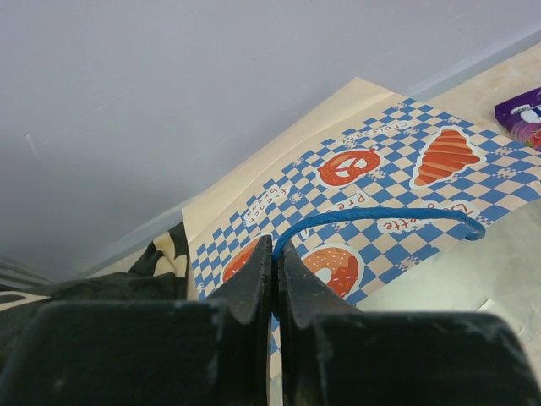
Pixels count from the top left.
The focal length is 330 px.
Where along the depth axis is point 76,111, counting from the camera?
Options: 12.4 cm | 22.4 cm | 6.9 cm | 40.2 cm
40.2 cm
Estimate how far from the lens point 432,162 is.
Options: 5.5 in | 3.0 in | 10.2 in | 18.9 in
10.2 in
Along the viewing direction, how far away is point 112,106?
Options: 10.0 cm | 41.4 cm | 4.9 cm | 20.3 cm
41.4 cm
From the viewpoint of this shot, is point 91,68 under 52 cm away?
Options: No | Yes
Yes
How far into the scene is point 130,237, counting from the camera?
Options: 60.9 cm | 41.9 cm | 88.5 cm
60.9 cm
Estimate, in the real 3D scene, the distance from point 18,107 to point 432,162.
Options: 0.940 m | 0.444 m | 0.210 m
0.444 m
